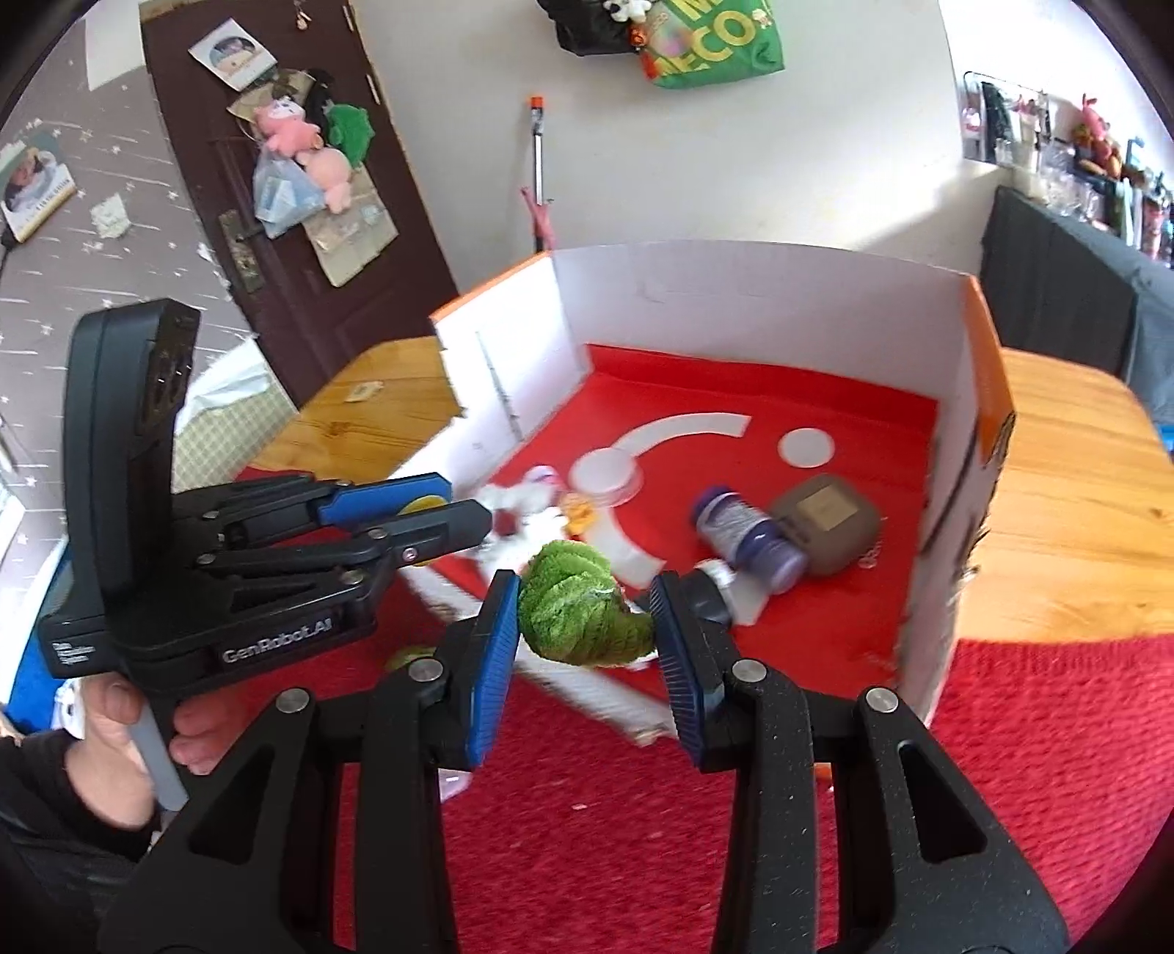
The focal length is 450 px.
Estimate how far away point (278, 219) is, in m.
0.929
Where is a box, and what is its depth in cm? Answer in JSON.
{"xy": [580, 346], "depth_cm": 33.0}
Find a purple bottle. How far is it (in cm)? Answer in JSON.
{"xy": [735, 528], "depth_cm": 19.2}
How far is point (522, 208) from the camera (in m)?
1.444
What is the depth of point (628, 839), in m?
0.127
